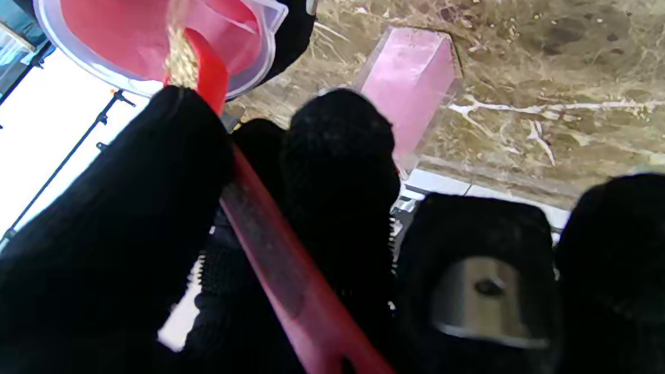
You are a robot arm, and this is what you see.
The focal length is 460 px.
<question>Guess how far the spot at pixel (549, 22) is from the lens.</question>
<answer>Approx. 27.6 centimetres.</answer>
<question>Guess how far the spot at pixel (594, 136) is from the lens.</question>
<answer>Approx. 35.9 centimetres.</answer>
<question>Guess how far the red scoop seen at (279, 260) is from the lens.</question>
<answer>Approx. 7.8 centimetres.</answer>
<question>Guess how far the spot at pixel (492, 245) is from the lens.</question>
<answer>Approx. 6.3 centimetres.</answer>
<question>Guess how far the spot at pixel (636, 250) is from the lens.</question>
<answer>Approx. 6.3 centimetres.</answer>
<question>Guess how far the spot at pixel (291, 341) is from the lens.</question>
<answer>Approx. 8.0 centimetres.</answer>
